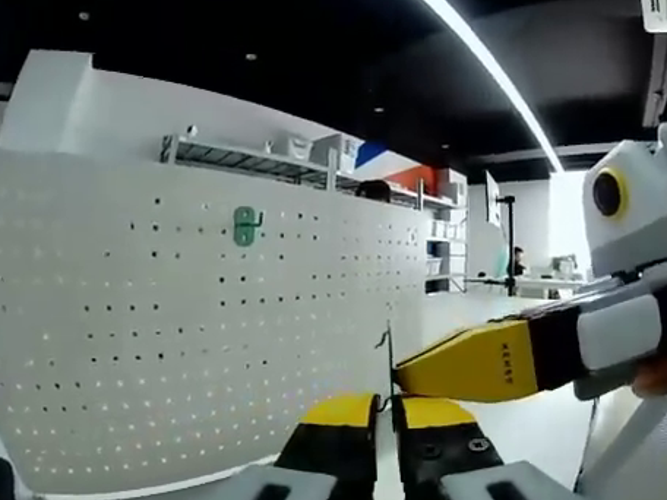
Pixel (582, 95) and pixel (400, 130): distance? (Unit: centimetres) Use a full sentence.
Measured in 3D, the distance from pixel (582, 95) to pixel (400, 130) is 242.5 centimetres.

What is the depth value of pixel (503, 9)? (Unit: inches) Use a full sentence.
From the lens, pixel (503, 9) is about 60.1 inches away.

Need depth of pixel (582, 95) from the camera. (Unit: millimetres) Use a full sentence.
From where the picture was taken, pixel (582, 95) is about 2320 millimetres away.

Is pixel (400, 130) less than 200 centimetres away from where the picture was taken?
No

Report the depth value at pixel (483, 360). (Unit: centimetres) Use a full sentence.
The estimated depth of pixel (483, 360) from the camera is 8.8 centimetres.

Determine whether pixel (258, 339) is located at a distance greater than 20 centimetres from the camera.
Yes

